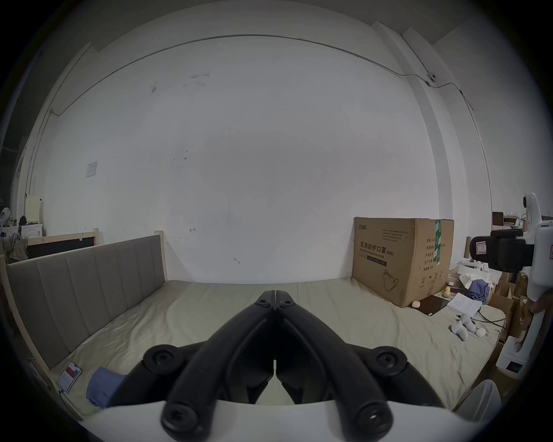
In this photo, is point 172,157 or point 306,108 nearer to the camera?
point 172,157

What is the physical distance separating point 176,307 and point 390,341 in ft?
3.369

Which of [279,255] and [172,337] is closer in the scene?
[172,337]

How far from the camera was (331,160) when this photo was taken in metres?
1.212

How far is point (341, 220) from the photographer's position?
1.238 metres

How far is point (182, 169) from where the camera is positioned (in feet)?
3.564

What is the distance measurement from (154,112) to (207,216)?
1186 mm

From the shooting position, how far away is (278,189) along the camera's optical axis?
1.175 m

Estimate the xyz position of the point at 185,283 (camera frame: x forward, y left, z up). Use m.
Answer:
(1.050, 0.685, -0.462)

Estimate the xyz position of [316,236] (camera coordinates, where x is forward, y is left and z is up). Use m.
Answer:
(1.217, -0.305, -0.113)

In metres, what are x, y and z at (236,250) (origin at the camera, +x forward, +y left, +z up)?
(1.151, 0.289, -0.206)

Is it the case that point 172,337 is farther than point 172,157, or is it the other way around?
point 172,157

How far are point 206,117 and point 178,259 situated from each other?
116.7 centimetres

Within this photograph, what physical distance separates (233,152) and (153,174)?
70.1cm

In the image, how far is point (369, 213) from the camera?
1.264m

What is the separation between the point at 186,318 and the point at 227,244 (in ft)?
1.998

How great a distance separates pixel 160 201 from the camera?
107.2cm

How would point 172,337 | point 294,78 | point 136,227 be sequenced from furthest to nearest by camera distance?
1. point 294,78
2. point 136,227
3. point 172,337

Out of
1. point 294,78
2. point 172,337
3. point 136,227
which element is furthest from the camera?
point 294,78

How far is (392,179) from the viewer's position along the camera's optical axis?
1.278 metres

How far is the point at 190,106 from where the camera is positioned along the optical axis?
42.13 inches

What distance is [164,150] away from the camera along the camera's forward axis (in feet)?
3.477

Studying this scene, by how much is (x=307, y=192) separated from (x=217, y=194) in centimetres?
66.6
